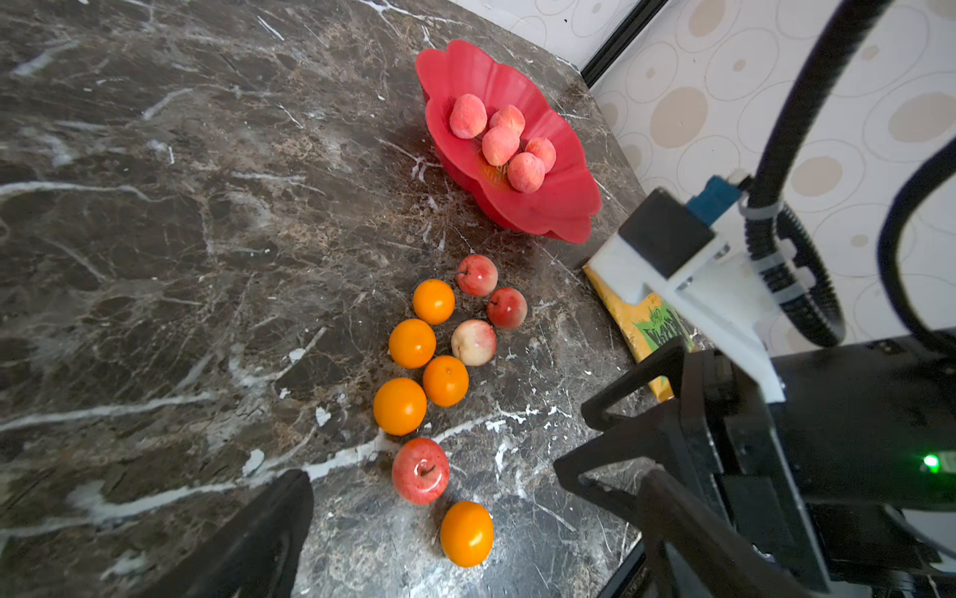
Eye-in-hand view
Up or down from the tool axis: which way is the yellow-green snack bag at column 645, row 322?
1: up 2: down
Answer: 2
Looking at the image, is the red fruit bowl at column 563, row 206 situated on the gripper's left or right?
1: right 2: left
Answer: 1
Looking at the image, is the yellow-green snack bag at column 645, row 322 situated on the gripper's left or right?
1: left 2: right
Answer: 2
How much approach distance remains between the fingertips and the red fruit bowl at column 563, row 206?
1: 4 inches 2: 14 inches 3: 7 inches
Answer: 2
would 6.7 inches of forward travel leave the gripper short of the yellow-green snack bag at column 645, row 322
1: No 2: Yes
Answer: 2
